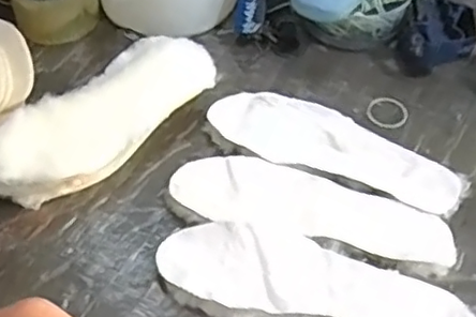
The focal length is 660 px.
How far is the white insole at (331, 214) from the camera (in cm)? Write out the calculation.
Endpoints: (169, 179), (454, 237)
Real size: about 27.7 cm
Apparent size = sqrt((454 - 169)^2 + (237 - 179)^2) = 291 px
Depth = focal length * real size / apparent size = 660 * 27.7 / 291 = 62.8 cm
